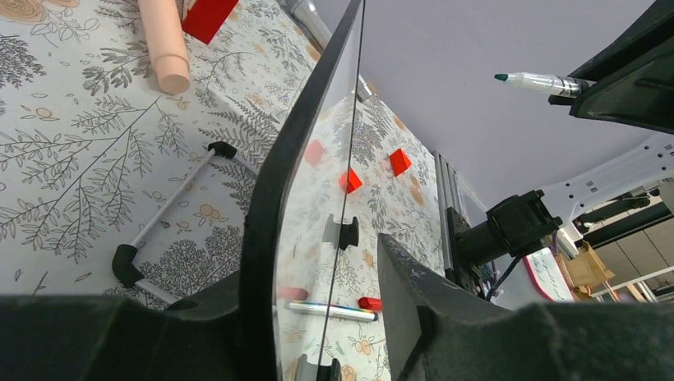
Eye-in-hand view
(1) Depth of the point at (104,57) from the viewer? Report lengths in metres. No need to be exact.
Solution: Around 0.29 m
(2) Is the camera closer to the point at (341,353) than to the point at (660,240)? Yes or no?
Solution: Yes
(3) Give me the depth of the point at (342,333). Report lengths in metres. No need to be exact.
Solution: Around 0.31 m
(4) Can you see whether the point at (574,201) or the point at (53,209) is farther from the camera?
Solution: The point at (574,201)
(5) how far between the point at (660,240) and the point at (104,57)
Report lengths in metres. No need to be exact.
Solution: Around 5.32 m
